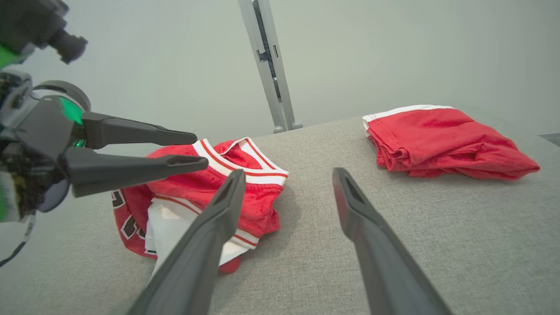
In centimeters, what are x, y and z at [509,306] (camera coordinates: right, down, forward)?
(17.8, 11.6, 15.7)

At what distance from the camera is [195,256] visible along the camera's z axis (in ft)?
0.21

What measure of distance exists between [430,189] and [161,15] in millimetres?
779

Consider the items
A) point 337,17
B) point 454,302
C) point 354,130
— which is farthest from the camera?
point 337,17

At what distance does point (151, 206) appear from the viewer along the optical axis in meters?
0.25

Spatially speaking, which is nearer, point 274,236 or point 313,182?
point 274,236

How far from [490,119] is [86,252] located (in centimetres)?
67.1

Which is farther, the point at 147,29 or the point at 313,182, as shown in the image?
the point at 147,29

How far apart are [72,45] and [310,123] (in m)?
0.72

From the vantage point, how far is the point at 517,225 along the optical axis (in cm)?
20.1

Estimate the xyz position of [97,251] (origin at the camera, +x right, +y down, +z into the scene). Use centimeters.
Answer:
(-25.7, 13.3, 30.1)

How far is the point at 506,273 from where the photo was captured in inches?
6.85

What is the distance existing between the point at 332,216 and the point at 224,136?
0.64 m

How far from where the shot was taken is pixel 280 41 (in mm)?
657

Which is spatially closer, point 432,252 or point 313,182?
point 432,252

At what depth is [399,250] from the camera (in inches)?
2.63

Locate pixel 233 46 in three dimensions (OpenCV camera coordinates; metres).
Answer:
(-0.140, -0.336, 0.666)

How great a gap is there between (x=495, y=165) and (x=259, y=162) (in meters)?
0.27

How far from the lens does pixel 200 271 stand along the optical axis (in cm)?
6.1

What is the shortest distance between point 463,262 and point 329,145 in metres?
0.24

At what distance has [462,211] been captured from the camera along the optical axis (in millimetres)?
226

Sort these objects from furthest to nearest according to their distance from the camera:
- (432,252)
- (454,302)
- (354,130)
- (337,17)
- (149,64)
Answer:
(149,64)
(337,17)
(354,130)
(432,252)
(454,302)

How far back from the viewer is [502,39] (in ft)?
2.06
